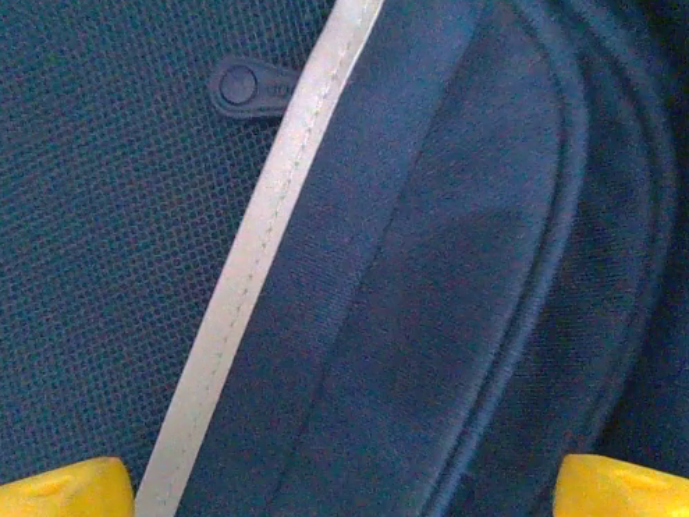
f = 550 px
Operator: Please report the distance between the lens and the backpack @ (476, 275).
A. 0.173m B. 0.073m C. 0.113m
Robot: C.
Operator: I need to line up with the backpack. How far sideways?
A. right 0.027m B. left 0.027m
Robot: A.
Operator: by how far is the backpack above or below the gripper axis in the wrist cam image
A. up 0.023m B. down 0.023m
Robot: A.
